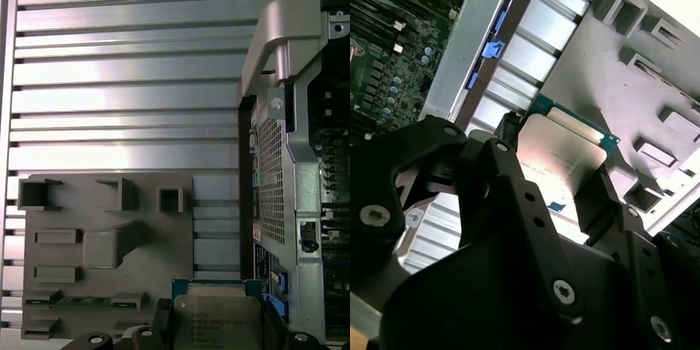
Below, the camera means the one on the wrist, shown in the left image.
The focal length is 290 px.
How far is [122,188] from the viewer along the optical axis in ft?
1.08

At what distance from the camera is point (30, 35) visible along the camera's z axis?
0.41 m

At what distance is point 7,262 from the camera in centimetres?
37.8

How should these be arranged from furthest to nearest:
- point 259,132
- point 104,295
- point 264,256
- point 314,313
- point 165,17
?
point 165,17, point 104,295, point 264,256, point 259,132, point 314,313

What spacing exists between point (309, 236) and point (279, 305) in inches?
2.47

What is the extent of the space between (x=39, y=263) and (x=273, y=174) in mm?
306

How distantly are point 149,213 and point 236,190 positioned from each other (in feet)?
0.37

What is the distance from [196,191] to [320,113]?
172 mm

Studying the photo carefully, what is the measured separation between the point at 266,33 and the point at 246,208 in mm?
192

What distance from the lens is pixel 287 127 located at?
0.692ft

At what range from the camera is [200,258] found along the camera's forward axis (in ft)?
1.17

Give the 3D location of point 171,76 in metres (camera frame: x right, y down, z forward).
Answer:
(-0.005, -0.130, 0.380)

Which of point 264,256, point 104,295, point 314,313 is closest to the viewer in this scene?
point 314,313

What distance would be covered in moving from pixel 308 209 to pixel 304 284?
1.91 inches

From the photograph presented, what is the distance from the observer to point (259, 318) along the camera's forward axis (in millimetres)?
121

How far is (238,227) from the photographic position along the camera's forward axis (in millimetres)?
355

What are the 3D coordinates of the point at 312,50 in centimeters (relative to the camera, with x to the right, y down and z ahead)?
(9.6, -8.8, 20.1)

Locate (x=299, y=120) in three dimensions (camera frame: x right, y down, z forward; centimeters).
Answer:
(9.1, -4.0, 21.0)

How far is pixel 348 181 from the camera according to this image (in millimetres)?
328

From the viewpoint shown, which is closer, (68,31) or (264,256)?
(264,256)

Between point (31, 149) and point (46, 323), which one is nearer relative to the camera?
point (46, 323)

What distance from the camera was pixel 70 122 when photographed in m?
0.39
